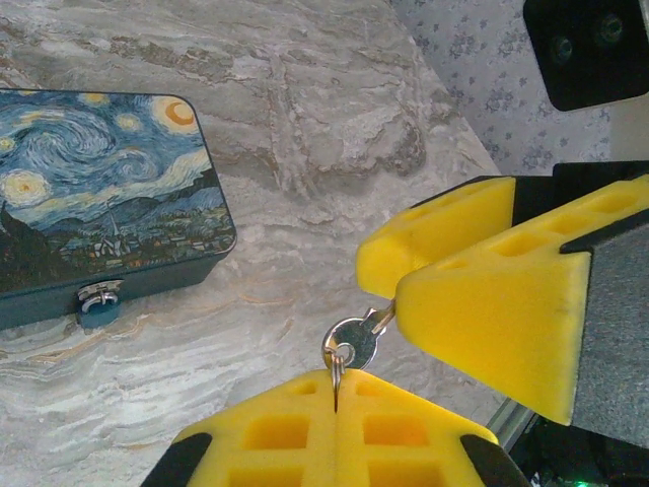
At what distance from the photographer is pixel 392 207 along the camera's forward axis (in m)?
0.477

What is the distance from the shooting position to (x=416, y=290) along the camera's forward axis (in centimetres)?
8.9

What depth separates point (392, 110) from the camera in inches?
21.85

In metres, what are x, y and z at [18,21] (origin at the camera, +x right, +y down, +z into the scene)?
(-0.262, -0.188, 0.333)

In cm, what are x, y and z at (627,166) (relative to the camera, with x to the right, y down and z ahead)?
(8.6, -2.2, 11.4)

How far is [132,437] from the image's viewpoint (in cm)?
26.2

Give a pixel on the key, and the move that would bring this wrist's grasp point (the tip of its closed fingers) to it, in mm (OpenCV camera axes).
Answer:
(350, 343), offset (4, -11, 5)

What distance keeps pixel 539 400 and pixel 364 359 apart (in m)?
0.040

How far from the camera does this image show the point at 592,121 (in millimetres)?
580

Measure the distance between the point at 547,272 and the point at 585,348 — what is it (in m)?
0.017

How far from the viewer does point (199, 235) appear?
26.1cm

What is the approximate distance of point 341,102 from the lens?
0.504 metres

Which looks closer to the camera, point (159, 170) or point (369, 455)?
point (369, 455)

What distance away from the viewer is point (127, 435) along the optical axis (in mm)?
262

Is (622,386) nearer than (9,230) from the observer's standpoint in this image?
Yes

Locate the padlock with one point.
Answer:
(98,305)

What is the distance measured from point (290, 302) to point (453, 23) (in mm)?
589

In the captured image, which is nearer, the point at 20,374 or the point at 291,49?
the point at 20,374

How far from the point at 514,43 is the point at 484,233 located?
622 millimetres
